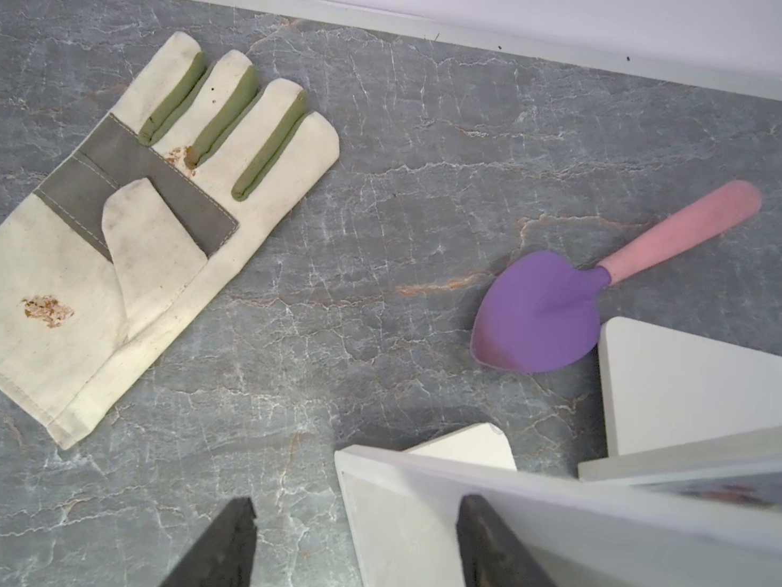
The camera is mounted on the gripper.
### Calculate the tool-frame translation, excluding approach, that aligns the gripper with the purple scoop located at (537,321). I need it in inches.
4.9 in right, 0.9 in down.

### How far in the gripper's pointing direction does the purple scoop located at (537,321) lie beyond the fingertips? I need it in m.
0.146 m.

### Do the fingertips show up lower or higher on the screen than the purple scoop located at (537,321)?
Lower.

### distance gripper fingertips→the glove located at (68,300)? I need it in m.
0.226 m.

